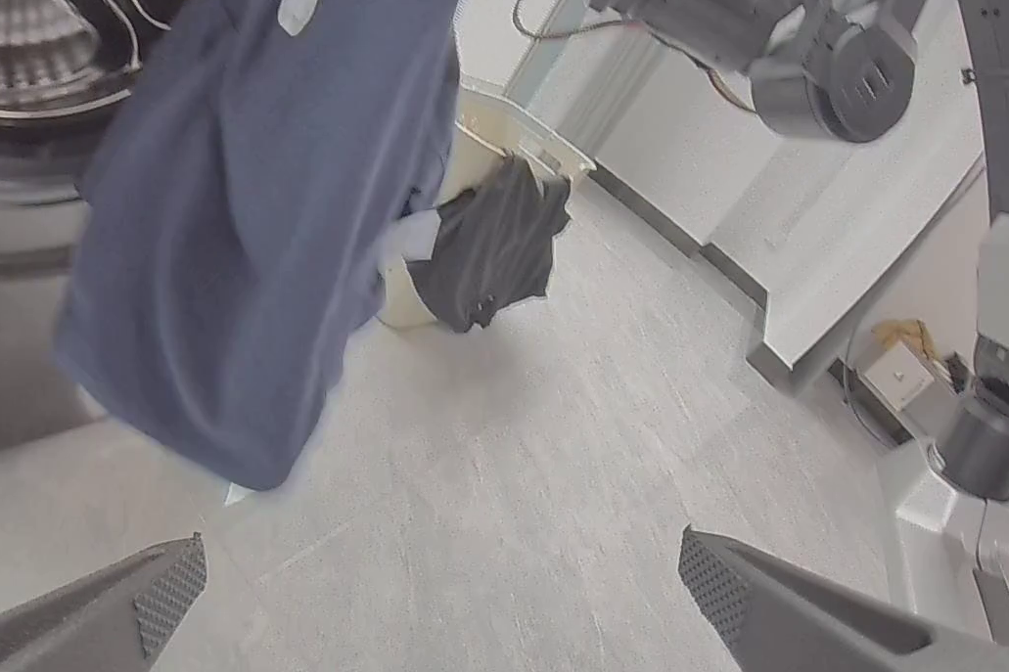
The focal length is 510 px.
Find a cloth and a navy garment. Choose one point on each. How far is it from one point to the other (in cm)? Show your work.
Cloth: at (487, 259), depth ≈ 71.8 cm
Navy garment: at (286, 124), depth ≈ 18.4 cm
Offset in the image plane ≈ 13.5 cm
Depth offset = 71.8 - 18.4 = 53.4 cm
Total distance = √(offset in the image plane² + depth offset²) = √(13.5² + 53.4²) = 55.1 cm
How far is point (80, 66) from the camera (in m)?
0.475
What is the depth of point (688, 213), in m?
2.275
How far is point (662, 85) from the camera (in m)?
2.167
